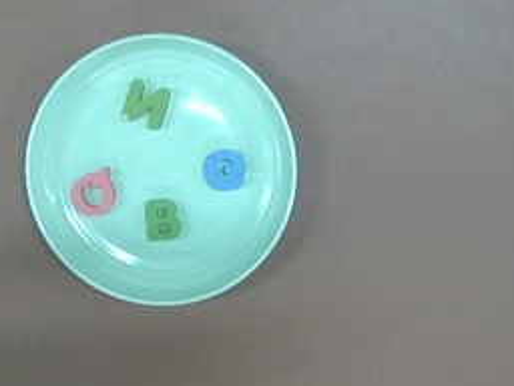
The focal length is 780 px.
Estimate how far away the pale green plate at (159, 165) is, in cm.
57.7
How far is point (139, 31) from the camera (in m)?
0.58
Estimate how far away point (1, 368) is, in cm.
61.5
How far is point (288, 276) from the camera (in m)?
0.60
